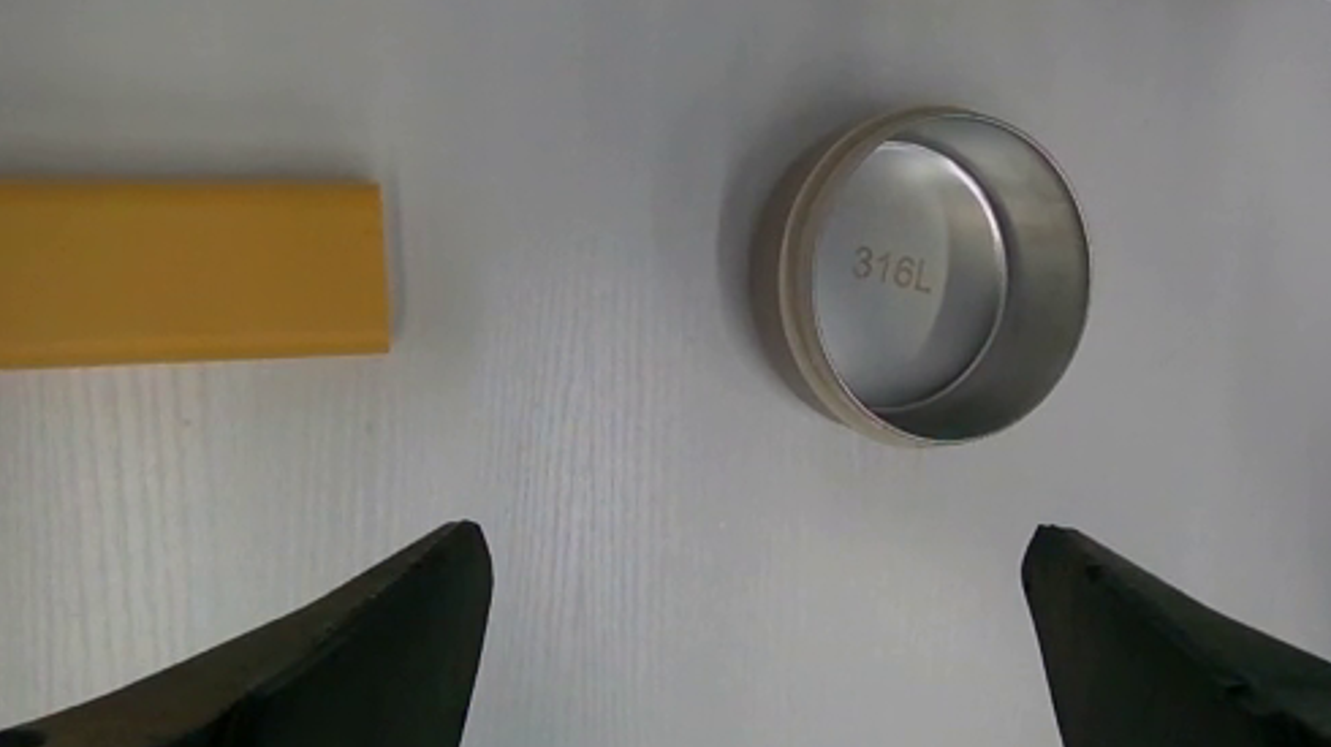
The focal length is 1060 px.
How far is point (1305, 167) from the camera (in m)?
0.471
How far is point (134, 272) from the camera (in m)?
0.286
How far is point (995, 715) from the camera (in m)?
0.446
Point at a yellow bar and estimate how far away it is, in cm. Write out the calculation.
Position in the image: (28, 272)
Endpoints: (148, 180), (148, 359)
Size in pixels = 359 − 180 = 179 px
Physical size ≈ 4.9 cm
Distance = focal length × physical size / size in pixels = 1060 × 4.9 / 179 = 29.0 cm
